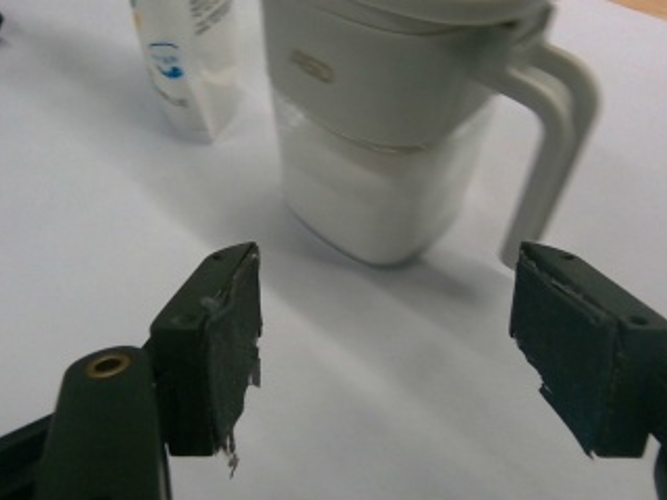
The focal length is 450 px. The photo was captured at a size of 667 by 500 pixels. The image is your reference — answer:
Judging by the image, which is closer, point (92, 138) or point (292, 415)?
point (292, 415)

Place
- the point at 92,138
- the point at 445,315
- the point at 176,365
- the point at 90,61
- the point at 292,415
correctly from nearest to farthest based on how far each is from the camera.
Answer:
the point at 176,365 → the point at 292,415 → the point at 445,315 → the point at 92,138 → the point at 90,61

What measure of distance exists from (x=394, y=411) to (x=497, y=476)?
0.126 feet

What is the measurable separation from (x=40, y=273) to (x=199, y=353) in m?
0.160

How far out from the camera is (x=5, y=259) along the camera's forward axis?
0.641 ft

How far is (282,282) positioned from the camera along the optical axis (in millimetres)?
189

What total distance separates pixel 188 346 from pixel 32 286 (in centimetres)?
15.7

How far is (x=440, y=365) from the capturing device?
16.8cm

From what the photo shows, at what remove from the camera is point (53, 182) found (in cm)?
22.3

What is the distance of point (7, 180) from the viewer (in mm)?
224

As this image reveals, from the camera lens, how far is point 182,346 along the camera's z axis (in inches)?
2.68

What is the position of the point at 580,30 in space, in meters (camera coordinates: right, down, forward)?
(0.177, -0.157, 0.315)

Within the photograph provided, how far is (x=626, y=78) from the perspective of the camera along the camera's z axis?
11.03 inches

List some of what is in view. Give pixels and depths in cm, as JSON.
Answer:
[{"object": "cup", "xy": [399, 126], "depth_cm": 13.5}, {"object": "bag", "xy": [184, 63], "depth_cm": 20.9}]

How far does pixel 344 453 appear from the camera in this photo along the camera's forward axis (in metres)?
0.151

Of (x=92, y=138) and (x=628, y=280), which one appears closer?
(x=628, y=280)

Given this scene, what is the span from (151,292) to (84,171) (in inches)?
3.36

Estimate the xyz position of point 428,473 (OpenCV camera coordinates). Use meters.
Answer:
(0.031, 0.073, 0.146)
